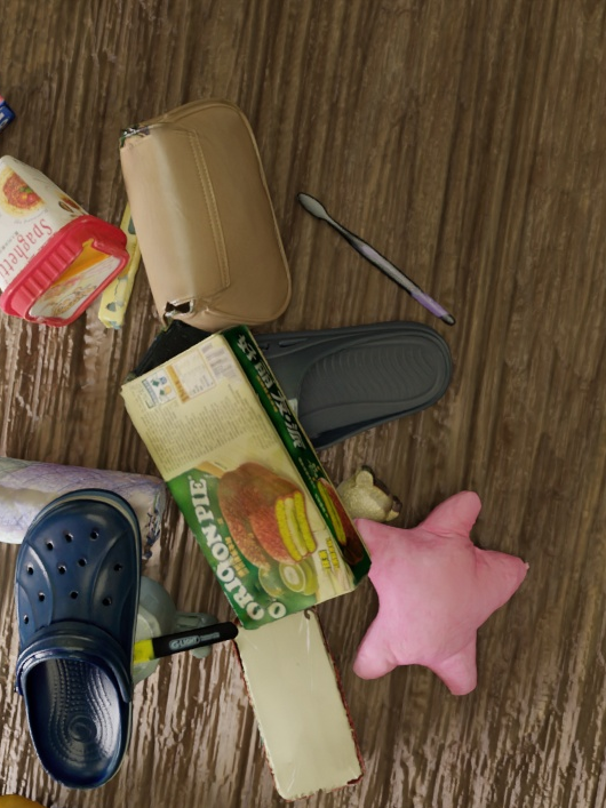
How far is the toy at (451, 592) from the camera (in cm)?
94.4
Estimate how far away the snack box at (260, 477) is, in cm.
89.4
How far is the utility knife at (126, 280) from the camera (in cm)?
99.2
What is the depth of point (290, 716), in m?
0.91
